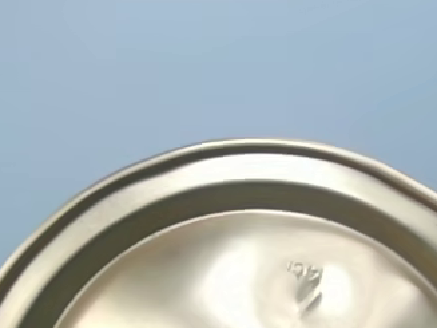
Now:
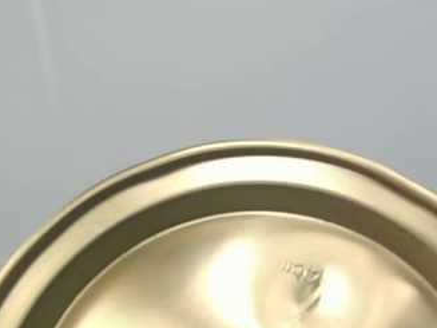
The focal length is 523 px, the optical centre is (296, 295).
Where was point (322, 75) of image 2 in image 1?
[306, 30]
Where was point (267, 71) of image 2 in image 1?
[248, 25]
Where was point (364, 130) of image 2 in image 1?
[350, 89]
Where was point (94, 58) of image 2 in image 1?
[61, 9]
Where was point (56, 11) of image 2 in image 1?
out of view
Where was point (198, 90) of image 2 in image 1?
[174, 45]
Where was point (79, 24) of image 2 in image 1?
out of view
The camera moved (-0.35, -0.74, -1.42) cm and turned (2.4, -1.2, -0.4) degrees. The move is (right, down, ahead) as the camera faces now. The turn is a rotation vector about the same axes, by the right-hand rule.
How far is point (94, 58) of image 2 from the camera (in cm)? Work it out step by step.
Match in image 1: (61, 9)
Lens distortion: too large to triangulate
Estimated depth ~ 35.8 cm
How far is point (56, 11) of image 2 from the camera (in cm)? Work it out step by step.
Match in image 1: out of view, so can't triangulate
Estimated depth ~ 35.0 cm
